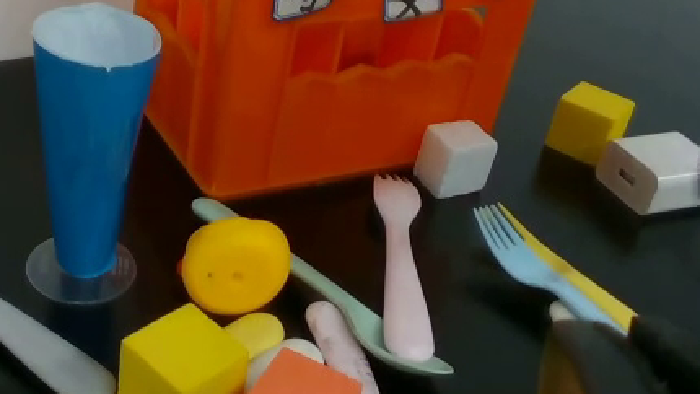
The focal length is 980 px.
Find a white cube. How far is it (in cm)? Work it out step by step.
Location: (456, 157)
Opposite edges: (442, 197), (468, 120)
Span in the image = sqrt((468 - 442)^2 + (197 - 120)^2) = 81 px
Real span: about 4.9 cm
Depth = focal length * real span / span in the image = 980 * 4.9 / 81 = 59.3 cm
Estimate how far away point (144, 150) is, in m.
0.576
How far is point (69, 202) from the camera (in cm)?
44.3
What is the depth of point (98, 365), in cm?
40.9
